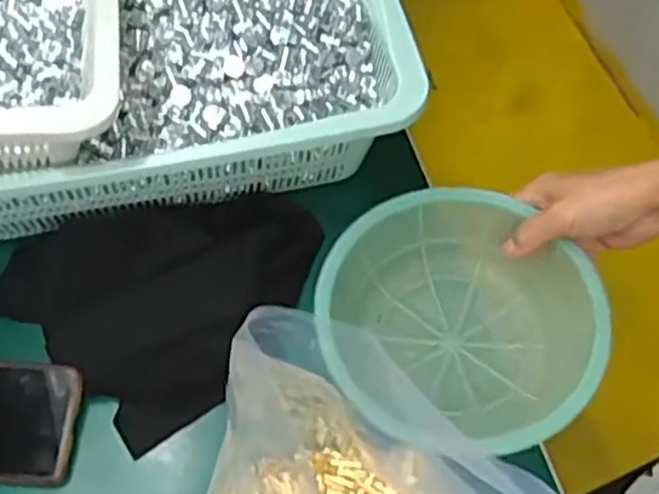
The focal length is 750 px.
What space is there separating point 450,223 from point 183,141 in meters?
0.218

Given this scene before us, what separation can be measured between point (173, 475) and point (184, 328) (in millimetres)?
97

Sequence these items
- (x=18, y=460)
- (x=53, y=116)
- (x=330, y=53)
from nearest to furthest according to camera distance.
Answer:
(x=53, y=116) → (x=18, y=460) → (x=330, y=53)

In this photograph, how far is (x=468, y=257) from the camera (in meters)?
0.579

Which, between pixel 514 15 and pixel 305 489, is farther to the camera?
pixel 514 15

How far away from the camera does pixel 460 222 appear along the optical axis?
0.588 meters

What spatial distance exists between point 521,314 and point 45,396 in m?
0.343

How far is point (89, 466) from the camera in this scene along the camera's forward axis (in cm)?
50.3

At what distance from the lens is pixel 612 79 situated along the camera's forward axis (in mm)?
1788

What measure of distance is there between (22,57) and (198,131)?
0.464 ft

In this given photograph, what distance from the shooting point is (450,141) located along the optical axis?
1828mm

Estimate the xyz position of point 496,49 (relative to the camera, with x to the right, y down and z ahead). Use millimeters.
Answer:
(414, -493, 1847)

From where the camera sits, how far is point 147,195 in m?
0.559

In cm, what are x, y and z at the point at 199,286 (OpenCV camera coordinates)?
(-9.1, 2.7, 51.9)

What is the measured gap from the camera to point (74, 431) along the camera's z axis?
1.642 feet

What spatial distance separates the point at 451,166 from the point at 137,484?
1483 millimetres

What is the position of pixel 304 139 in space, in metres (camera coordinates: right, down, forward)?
(-0.017, -0.073, 0.506)

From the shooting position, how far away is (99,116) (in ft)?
1.438

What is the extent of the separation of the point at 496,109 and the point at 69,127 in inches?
57.72

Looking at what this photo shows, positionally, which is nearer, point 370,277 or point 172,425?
point 172,425

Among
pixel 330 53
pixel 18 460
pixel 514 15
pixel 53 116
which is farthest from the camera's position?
pixel 514 15

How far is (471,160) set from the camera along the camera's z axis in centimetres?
186.0

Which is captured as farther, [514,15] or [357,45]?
[514,15]
